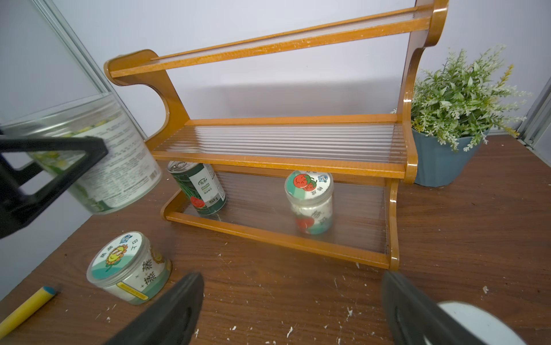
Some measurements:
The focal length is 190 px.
Let me know the depth of the sunflower-label jar located at x=128, y=269.
(A) 30 cm
(B) 20 cm
Answer: A
The green can located at x=198, y=191 nearer to the lens than the spot at x=238, y=105?
(A) Yes
(B) No
Answer: A
Please tell me whether the spot at x=486, y=332 or the spot at x=502, y=313 is farther from the camera.
(A) the spot at x=502, y=313
(B) the spot at x=486, y=332
Answer: A
